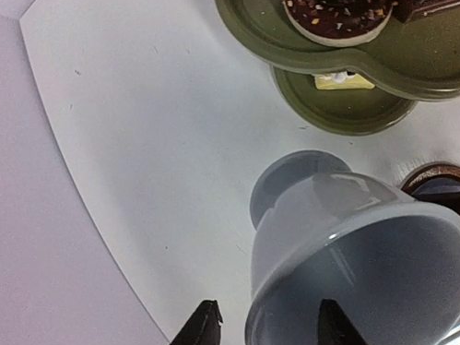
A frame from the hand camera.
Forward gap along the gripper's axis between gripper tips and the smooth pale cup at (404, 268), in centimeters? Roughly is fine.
3 cm
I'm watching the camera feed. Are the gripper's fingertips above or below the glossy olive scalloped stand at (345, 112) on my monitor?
Below
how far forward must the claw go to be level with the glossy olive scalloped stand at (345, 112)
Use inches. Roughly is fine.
10 in
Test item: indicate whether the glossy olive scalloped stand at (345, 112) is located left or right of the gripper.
Right
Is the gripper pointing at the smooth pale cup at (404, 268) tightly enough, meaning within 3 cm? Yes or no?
No
